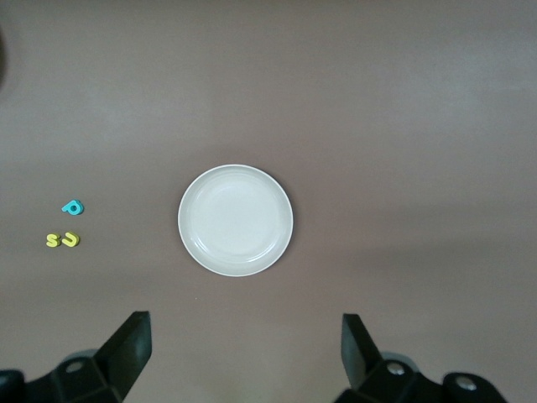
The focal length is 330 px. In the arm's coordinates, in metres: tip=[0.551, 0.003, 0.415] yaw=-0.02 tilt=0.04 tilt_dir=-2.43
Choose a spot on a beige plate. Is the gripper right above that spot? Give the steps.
Beige plate: at (236, 221)
Spot straight below the gripper: (269, 203)
Gap right in the image ≈ -0.059 m
Gap up in the image ≈ -0.032 m
Image right, in the arm's axes = (cos(yaw), sin(yaw)) = (cos(-0.02), sin(-0.02)) = (1.000, -0.020)
Image up, in the arm's axes = (-sin(yaw), cos(yaw)) = (0.020, 1.000)
Move = gap right × image right + gap up × image up = -0.059 × (1.000, -0.020) + (-0.032) × (0.020, 1.000) = (-0.060, -0.031) m
New position = tip + move = (0.551, 0.003) + (-0.060, -0.031) = (0.491, -0.028) m
Distance to move = √((-0.060)² + (-0.031)²) = 0.068 m
Lined up (within 0.02 m)? 0.068 ≥ 0.02, so no
